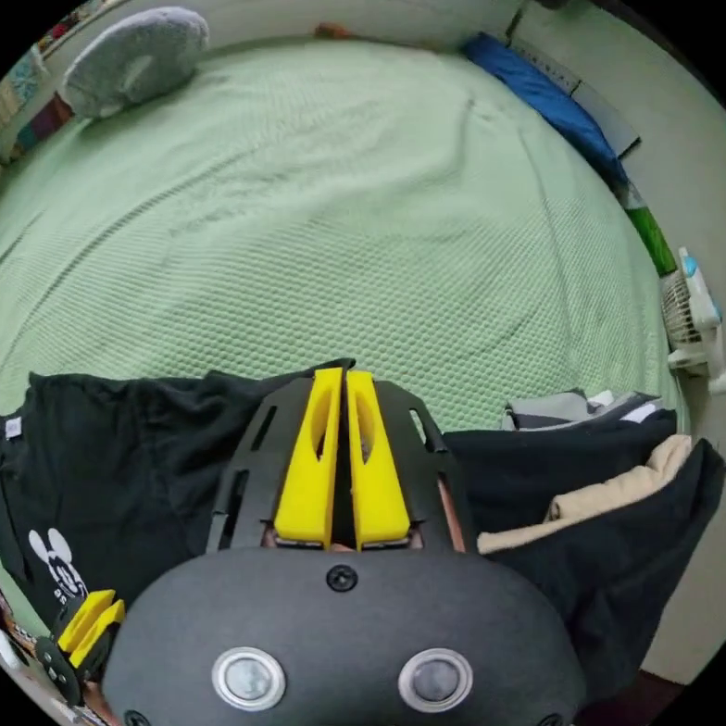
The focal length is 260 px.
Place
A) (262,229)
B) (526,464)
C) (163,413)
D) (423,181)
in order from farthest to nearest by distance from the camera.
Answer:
(423,181)
(262,229)
(163,413)
(526,464)

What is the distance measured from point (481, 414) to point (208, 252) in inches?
13.35

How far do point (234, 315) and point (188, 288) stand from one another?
0.223 ft

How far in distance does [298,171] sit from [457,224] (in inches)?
8.69

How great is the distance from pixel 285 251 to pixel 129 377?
0.707 ft

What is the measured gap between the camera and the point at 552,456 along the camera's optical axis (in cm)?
14.3

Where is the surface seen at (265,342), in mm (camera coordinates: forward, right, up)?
(233, -92, 21)

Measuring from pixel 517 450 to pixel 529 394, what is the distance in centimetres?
13.1

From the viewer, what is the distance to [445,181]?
1.021ft

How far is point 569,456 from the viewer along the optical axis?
140 millimetres

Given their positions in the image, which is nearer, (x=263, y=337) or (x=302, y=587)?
(x=302, y=587)

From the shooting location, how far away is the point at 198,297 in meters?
0.230

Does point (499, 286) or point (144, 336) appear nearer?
point (144, 336)

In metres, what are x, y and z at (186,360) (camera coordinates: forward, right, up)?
(0.218, -0.172, 0.005)

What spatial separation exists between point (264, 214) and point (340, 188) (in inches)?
3.87

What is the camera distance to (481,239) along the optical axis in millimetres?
291

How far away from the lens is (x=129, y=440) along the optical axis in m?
0.192

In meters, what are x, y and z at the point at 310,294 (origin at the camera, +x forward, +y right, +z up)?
(0.247, -0.051, 0.067)

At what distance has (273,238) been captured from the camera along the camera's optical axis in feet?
0.834

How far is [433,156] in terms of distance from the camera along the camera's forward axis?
1.061 ft

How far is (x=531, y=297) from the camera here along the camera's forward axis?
28.3 cm

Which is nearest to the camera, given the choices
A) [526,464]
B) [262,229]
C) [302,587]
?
[302,587]

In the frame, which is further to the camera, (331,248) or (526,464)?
(331,248)
